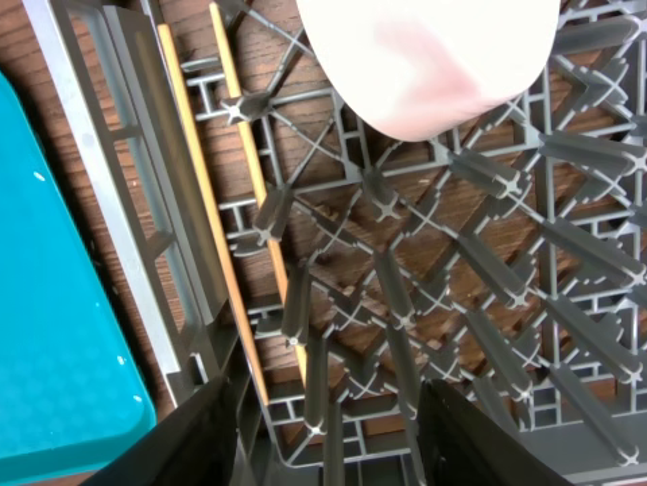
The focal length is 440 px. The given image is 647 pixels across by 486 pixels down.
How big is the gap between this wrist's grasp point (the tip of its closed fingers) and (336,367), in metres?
0.215

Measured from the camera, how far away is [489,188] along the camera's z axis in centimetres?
19.0

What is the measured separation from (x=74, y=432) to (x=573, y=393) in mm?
355

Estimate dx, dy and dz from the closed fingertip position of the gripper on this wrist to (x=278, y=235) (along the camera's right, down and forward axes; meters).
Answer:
(-0.020, -0.038, 0.094)

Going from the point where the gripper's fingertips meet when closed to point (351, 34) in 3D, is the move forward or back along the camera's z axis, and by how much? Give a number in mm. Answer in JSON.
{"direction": "forward", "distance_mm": 48}

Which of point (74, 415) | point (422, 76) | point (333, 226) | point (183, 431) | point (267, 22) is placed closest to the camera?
point (183, 431)

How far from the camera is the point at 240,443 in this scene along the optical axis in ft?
0.851

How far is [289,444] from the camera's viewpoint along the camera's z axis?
0.326 m

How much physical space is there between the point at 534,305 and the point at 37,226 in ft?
1.074

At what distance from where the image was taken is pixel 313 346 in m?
0.279

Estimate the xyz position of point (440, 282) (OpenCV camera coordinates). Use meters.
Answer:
(0.071, 0.024, 0.264)

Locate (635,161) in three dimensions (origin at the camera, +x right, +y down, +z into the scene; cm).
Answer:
(12.6, -3.3, 17.4)

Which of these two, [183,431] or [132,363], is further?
[132,363]

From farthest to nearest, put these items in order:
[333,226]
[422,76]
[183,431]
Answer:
[333,226] → [422,76] → [183,431]

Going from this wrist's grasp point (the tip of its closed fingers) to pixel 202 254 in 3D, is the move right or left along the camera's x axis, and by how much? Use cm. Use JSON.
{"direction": "left", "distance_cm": 6.6}

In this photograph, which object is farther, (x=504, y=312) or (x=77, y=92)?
(x=504, y=312)

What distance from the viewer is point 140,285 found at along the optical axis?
18.4 centimetres

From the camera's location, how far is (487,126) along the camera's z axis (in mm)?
244

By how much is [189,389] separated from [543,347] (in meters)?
0.230

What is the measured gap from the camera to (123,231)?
176mm

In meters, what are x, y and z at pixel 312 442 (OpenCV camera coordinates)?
(-0.008, 0.147, 0.322)

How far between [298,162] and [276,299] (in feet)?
0.292

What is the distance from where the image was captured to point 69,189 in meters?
0.274

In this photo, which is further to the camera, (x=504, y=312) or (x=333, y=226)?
(x=504, y=312)

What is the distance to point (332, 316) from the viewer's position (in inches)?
11.53

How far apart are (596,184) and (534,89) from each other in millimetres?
65

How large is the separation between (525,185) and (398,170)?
0.077 m
